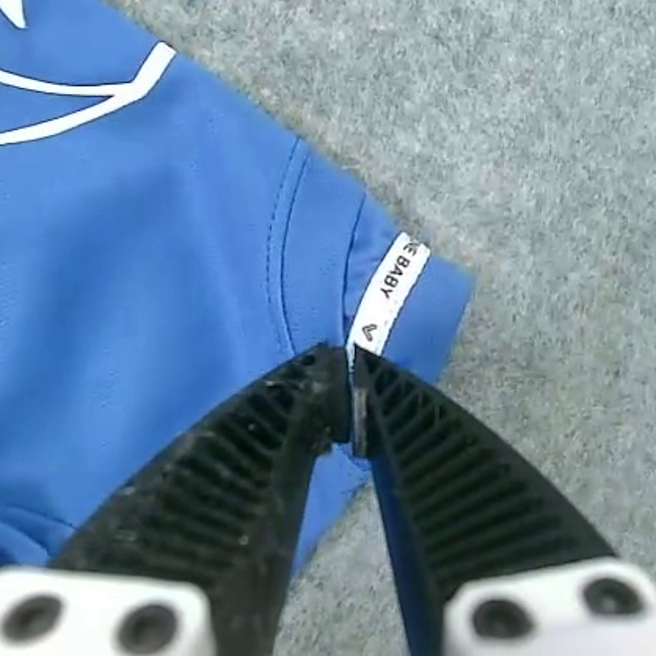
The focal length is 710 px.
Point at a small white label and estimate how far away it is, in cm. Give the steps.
Position in the image: (388, 294)
Opposite edges: (368, 287), (403, 304)
Size in pixels = √((403 - 368)² + (304 - 287)²) = 39 px
Actual size ≈ 1.1 cm
Distance from the camera = focal length × actual size / size in pixels = 710 × 1.1 / 39 = 20.0 cm
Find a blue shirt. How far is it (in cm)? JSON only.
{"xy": [87, 248], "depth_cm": 19.2}
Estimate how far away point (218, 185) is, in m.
0.200
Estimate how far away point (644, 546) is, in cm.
26.2
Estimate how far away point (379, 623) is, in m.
0.228
